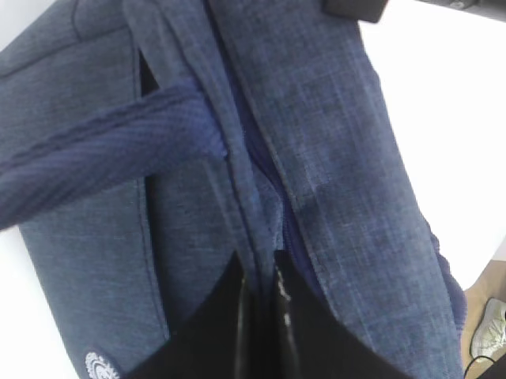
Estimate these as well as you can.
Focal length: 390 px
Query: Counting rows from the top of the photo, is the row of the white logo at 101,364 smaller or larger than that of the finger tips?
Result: The row number is larger for the white logo at 101,364.
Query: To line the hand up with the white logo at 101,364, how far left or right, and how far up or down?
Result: Depth aside, aligning with the white logo at 101,364 needs a move of 6.3 cm to the left and 4.9 cm down.
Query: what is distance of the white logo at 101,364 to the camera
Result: The camera sees the white logo at 101,364 at a depth of 15.5 cm.
